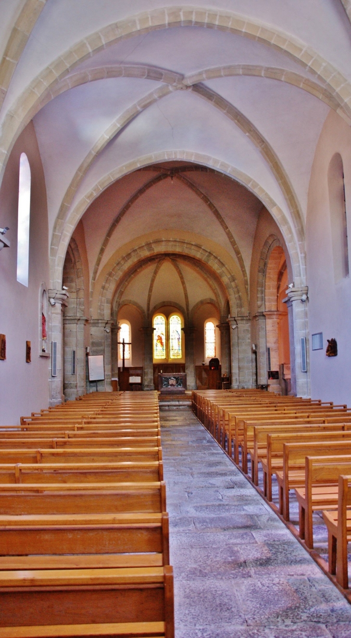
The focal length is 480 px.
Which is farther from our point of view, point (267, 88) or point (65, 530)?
point (267, 88)

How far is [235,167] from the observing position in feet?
44.9

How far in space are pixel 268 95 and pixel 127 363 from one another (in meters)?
20.0

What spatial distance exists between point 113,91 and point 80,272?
7538 millimetres

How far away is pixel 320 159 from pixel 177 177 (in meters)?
7.35

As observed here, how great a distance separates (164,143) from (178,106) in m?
1.64

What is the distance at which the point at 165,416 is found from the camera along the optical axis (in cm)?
1529

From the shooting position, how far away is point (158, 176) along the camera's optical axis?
17.4 meters

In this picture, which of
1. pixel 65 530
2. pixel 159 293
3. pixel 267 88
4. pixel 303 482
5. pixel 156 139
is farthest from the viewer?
pixel 159 293

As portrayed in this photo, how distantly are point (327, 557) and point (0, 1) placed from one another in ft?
24.8

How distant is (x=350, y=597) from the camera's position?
3.05 metres

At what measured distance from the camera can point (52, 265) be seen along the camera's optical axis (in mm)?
12086

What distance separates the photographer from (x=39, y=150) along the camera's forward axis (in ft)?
36.3

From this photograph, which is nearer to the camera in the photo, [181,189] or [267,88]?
[267,88]

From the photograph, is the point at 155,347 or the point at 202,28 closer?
the point at 202,28

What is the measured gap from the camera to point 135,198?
58.9 ft

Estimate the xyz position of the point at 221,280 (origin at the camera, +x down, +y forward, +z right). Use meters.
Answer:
(-1.66, 20.78, 1.98)

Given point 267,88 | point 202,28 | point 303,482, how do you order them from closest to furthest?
1. point 303,482
2. point 202,28
3. point 267,88

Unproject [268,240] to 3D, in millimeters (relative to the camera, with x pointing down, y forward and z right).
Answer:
(-2727, 16781, 3238)

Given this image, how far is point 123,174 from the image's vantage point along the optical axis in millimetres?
13633

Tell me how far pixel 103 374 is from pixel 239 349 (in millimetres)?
5625

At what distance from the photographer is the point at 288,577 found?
3426mm

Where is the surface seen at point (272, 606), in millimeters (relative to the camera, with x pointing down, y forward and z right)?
(1802, 3027, 608)
